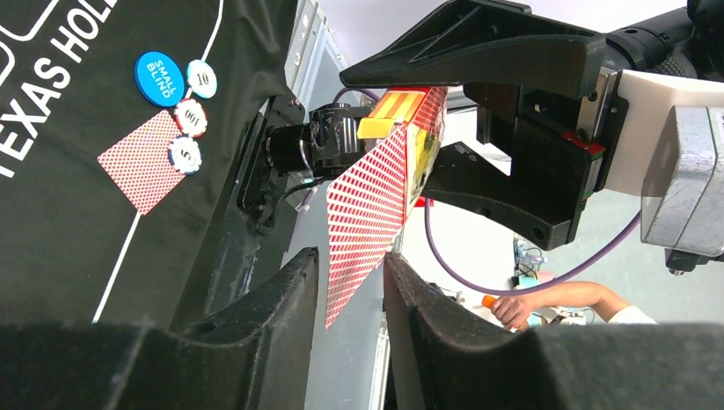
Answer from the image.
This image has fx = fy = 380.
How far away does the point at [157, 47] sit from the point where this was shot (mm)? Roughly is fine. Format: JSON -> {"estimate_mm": 361}
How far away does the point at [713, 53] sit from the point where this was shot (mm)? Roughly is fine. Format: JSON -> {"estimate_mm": 182}
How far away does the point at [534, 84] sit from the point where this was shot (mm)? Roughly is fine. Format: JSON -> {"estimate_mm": 165}
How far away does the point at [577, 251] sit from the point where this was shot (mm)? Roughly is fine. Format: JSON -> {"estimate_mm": 2466}
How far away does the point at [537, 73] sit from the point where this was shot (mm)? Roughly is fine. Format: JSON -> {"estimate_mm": 163}
